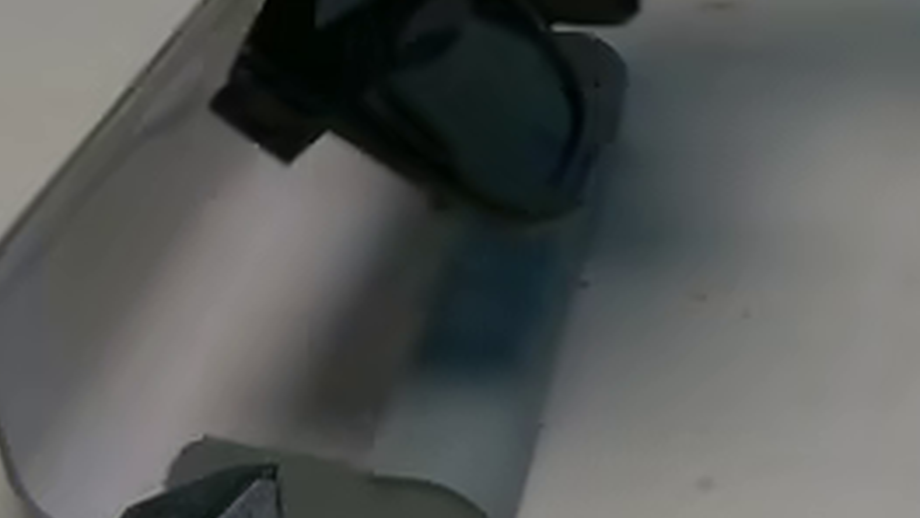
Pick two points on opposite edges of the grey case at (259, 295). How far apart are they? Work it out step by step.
Real size ≈ 9.7 cm
Edges: (73, 149), (519, 499)
Apparent size = √((519 − 73)² + (499 − 149)²) = 567 px
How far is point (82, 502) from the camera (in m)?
0.240
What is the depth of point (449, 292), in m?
0.246
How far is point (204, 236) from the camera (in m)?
0.285
